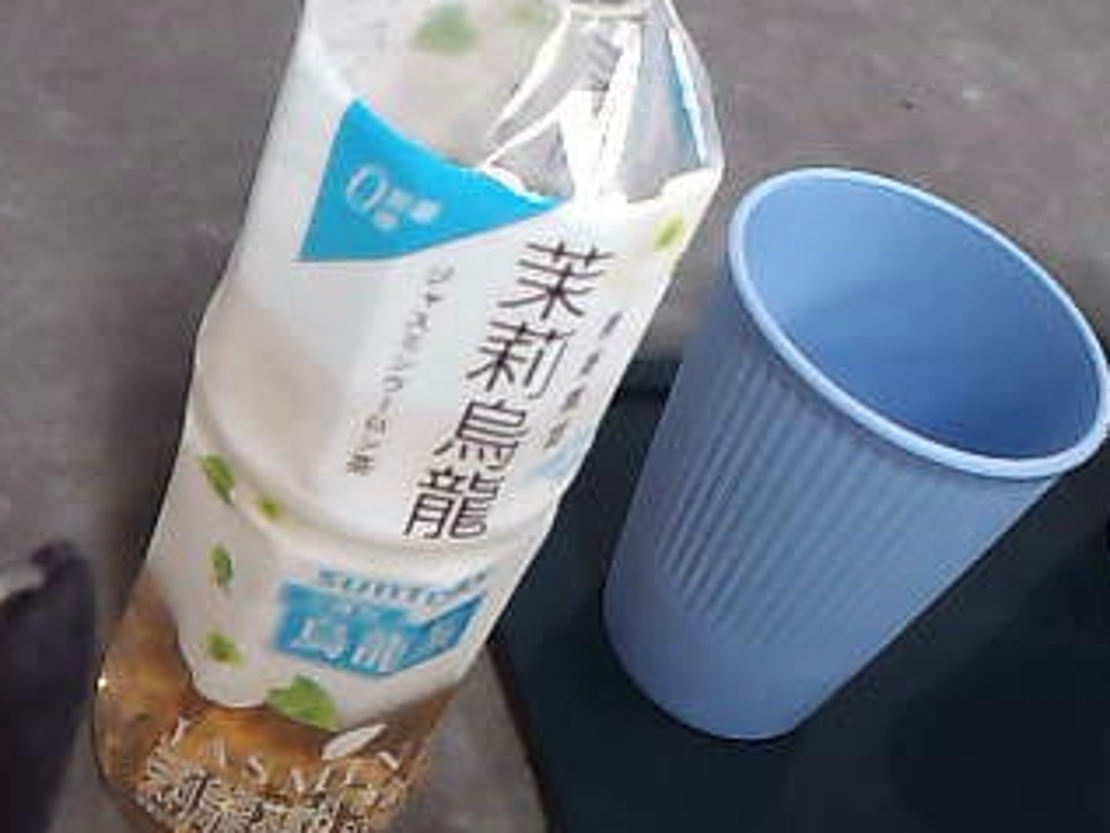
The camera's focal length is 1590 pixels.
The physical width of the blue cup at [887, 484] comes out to 7.1 centimeters.
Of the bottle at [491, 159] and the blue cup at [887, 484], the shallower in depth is the bottle.
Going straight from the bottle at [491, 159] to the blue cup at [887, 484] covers 12.4 centimeters.
